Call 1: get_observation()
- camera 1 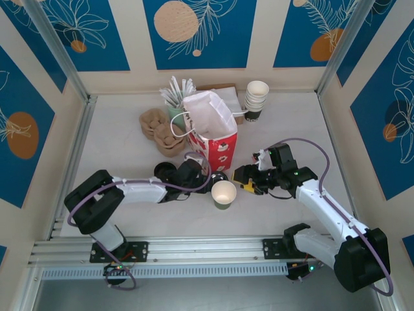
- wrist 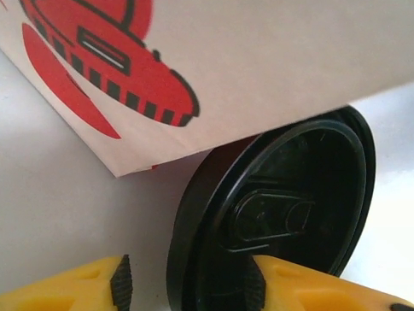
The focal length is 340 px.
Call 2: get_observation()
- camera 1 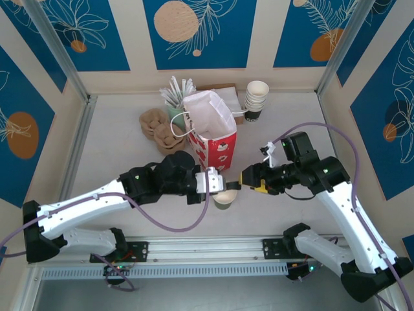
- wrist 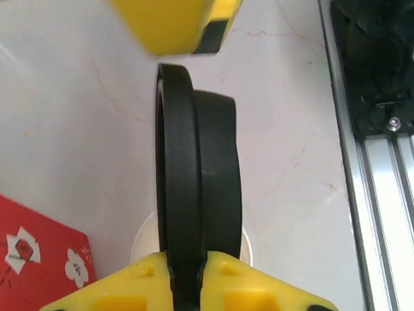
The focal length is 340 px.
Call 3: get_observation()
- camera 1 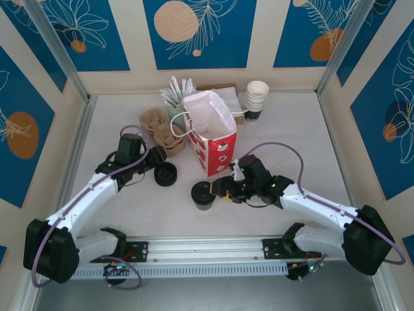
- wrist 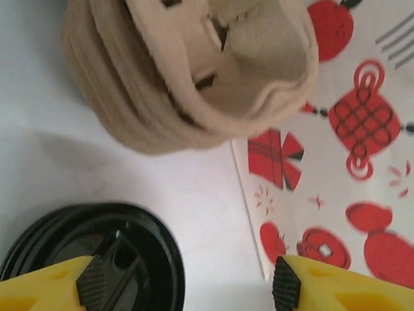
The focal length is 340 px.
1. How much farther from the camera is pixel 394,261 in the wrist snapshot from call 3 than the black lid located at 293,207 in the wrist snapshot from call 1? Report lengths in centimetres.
7.3
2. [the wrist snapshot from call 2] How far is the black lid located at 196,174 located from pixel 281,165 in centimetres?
29.3
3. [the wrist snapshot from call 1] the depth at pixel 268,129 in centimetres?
5.1
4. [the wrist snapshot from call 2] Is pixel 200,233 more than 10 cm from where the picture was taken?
No.
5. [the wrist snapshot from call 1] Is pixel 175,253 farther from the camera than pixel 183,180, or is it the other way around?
pixel 183,180
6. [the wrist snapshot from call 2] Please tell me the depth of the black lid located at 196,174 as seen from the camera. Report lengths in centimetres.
8.1
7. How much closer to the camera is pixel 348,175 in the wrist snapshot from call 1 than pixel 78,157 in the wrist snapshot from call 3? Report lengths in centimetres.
8.3
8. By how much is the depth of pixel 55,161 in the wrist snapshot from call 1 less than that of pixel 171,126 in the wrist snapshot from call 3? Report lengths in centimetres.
4.2
